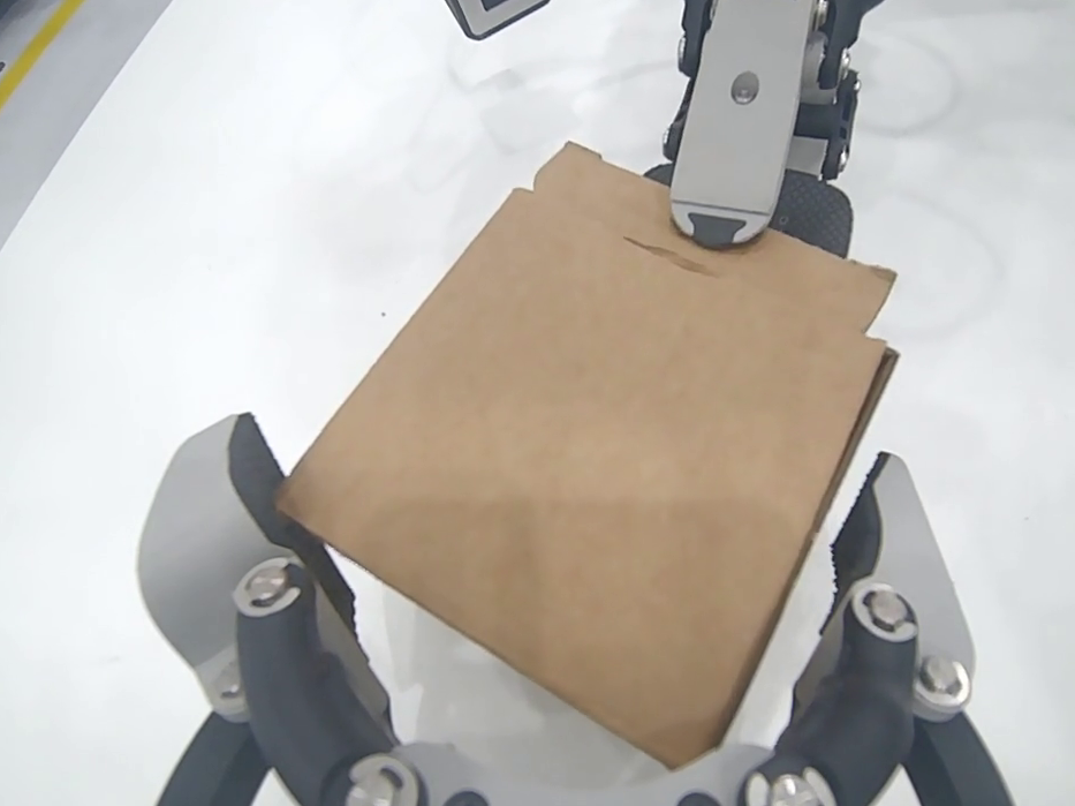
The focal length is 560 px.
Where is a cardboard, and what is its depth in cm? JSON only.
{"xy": [595, 453], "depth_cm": 9.6}
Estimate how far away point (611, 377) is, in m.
0.100
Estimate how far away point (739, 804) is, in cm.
5.8
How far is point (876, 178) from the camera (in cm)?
21.8
